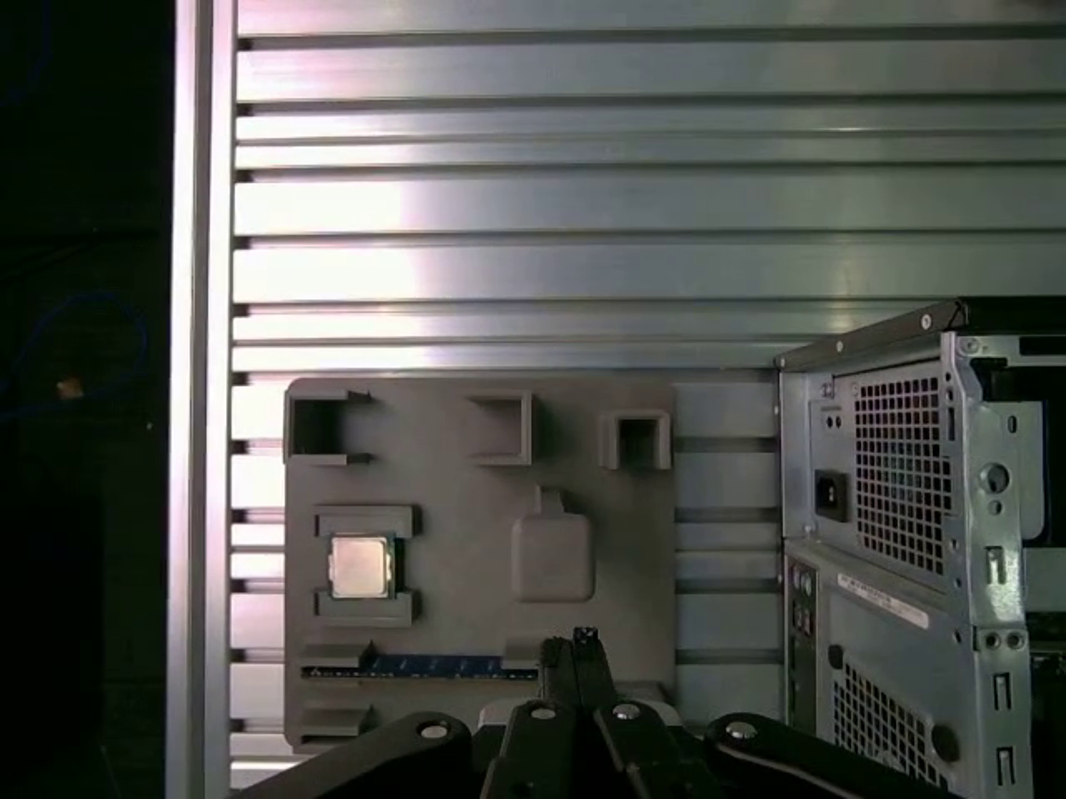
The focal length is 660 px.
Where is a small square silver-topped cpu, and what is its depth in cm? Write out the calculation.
Pixel: (360, 558)
Edges: (328, 567), (392, 567)
Span in pixels = 392 - 328 = 64 px
True span ≈ 3.5 cm
Depth = focal length * true span / span in pixels = 660 * 3.5 / 64 = 36.1 cm
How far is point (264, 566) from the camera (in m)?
0.38
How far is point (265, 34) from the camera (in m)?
0.39
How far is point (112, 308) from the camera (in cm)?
125.7
